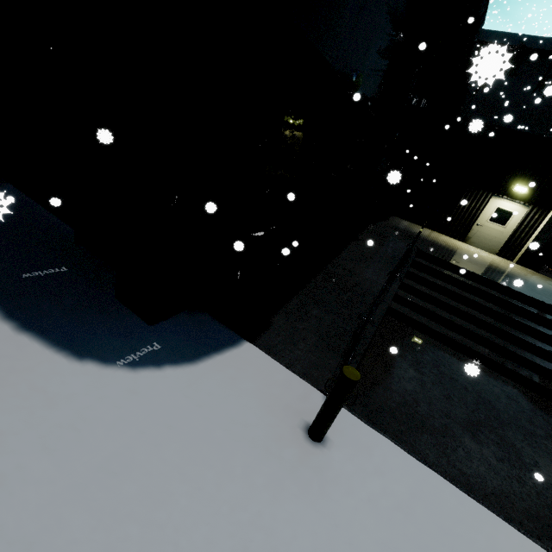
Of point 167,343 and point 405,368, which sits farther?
point 405,368

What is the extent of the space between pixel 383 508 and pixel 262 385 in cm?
198

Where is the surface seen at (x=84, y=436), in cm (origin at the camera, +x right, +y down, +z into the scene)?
(-196, 164, 282)

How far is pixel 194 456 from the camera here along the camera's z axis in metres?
2.97

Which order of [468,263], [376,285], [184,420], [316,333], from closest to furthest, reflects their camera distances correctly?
[184,420], [316,333], [376,285], [468,263]

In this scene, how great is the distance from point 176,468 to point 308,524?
4.70ft

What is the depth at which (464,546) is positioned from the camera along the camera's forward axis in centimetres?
299

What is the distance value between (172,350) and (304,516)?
8.65 feet

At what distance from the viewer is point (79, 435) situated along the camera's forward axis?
2.81m

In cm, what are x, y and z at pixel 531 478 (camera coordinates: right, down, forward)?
(386, 305, 416)

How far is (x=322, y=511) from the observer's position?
287 centimetres

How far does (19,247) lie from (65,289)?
1.67 metres

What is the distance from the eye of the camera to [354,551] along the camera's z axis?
265 cm

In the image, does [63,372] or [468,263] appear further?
[468,263]

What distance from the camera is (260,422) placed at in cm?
354

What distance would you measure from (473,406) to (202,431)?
505 centimetres

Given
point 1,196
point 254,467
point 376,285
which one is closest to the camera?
point 1,196

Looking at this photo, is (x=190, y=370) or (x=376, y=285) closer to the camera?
(x=190, y=370)

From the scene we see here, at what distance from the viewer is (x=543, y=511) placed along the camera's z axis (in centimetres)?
373

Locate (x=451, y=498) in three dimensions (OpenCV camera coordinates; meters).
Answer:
(2.18, 2.76, 3.43)

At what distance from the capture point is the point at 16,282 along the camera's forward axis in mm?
4398

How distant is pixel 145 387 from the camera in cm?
349

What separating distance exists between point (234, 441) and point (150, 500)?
3.19ft
